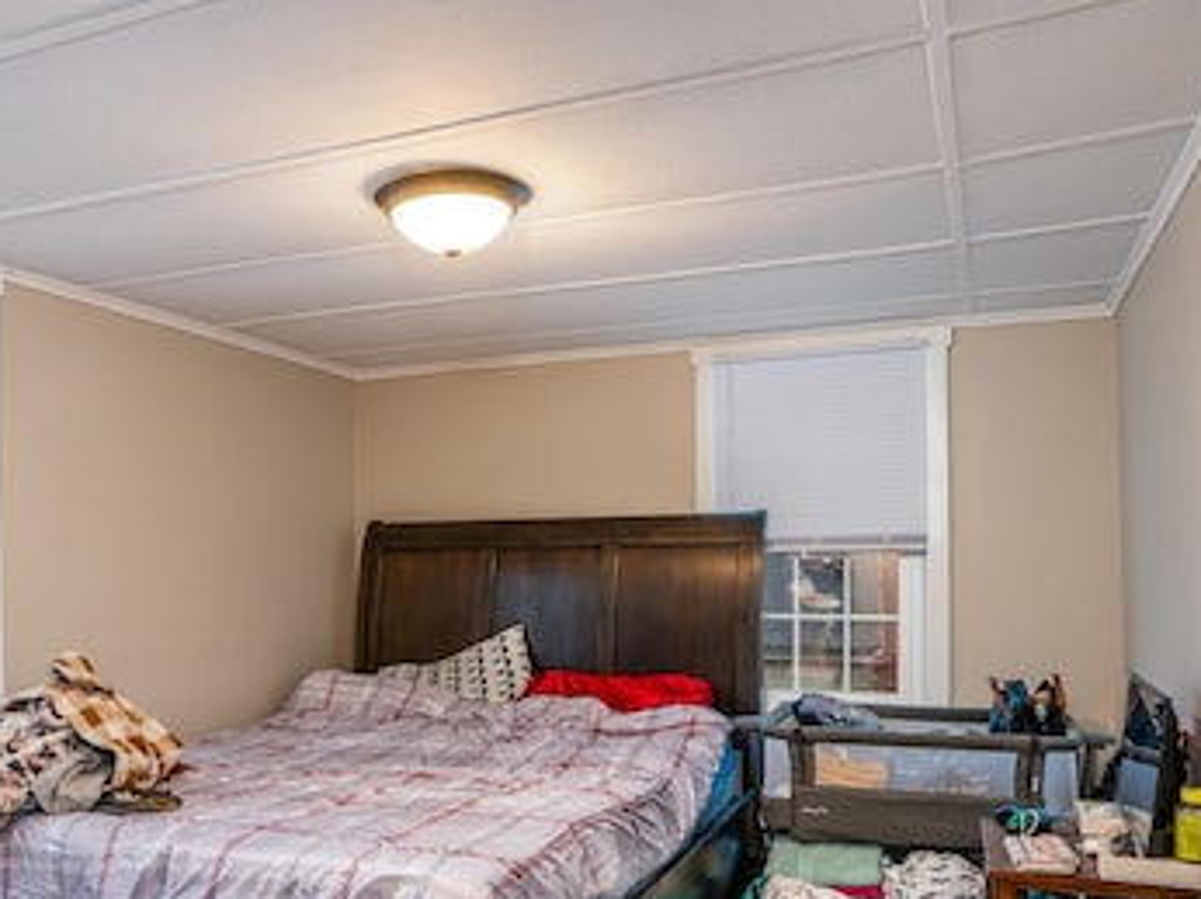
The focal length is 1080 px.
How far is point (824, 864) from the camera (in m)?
3.73
